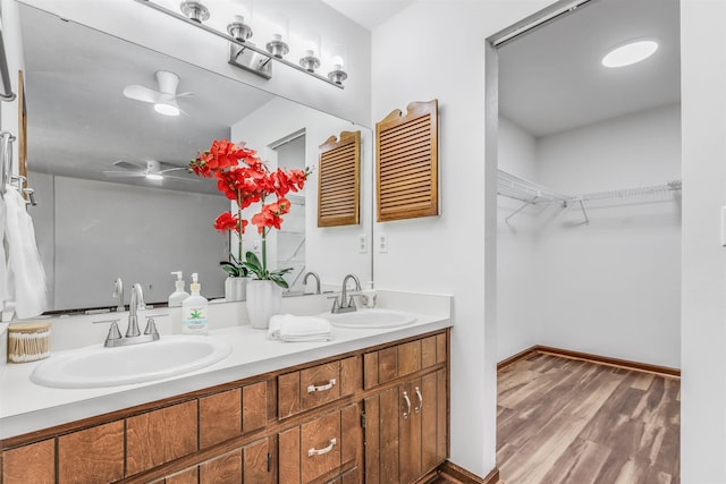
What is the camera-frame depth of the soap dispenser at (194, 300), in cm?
138.3
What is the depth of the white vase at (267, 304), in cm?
153.4
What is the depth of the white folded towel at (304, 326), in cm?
132.0
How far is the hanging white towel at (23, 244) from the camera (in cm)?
78.1
